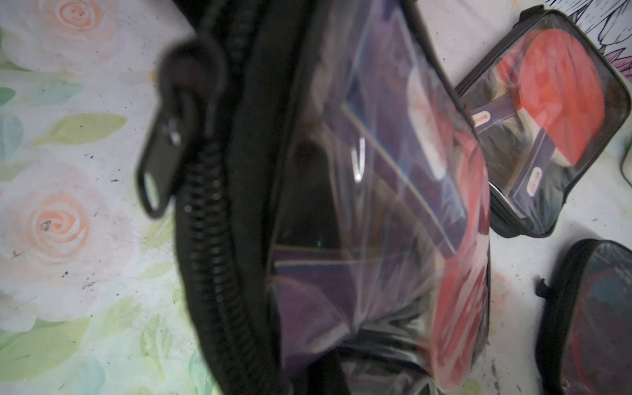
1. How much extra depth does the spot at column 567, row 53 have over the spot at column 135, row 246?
About 11.0 cm.
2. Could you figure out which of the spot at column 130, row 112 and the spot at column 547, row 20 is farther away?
The spot at column 547, row 20.
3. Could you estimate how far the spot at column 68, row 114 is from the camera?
About 17.4 cm.
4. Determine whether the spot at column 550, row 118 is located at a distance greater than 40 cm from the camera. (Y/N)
N.
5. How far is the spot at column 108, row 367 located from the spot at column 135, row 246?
About 7.8 cm.
